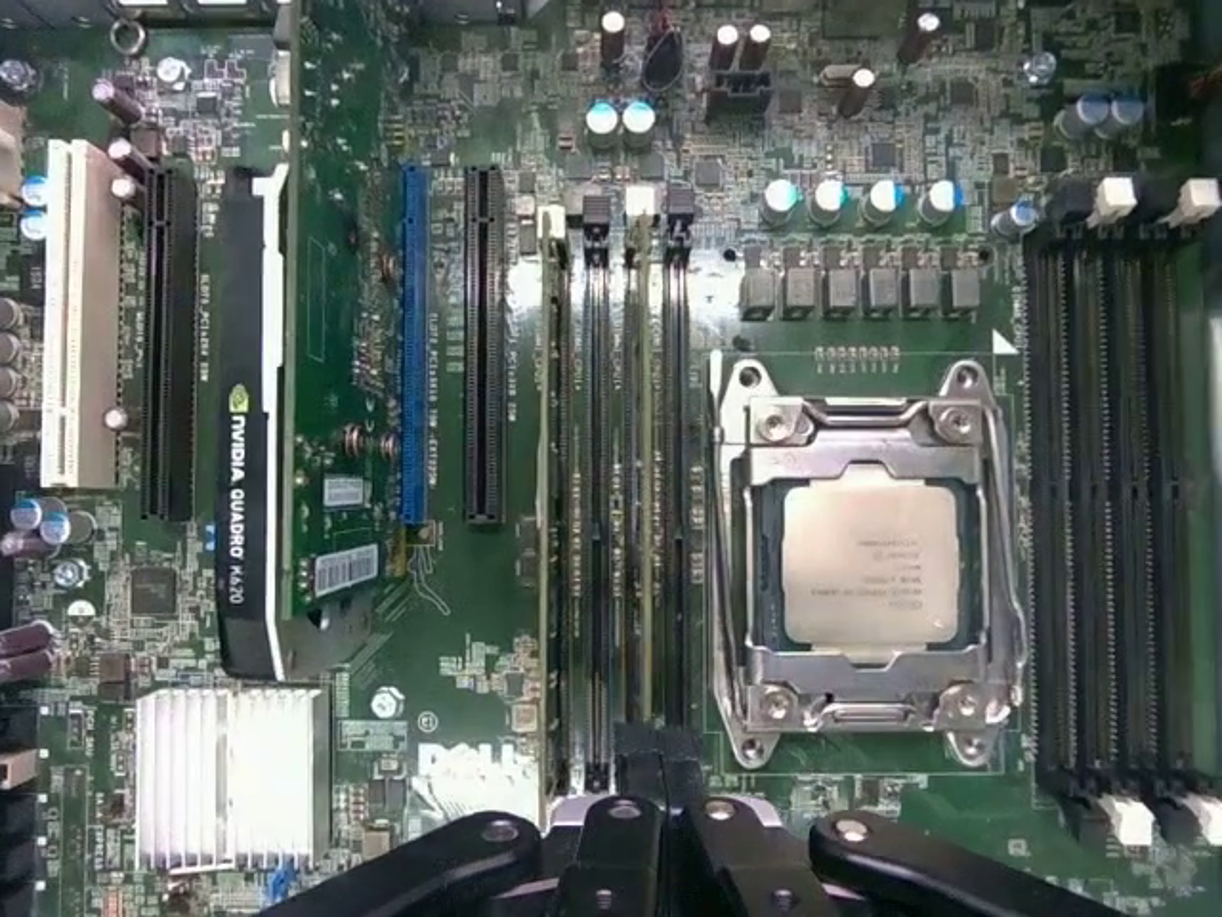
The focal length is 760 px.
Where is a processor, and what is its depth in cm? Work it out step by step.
Position in the image: (871, 566)
Edge pixels: (870, 465), (870, 652)
Apparent size = 652 − 465 = 187 px
True size ≈ 4.6 cm
Distance from the camera = focal length × true size ÷ apparent size = 760 × 4.6 ÷ 187 = 18.7 cm
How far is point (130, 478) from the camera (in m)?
0.196
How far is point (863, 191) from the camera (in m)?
0.197
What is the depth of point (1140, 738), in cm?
18.7
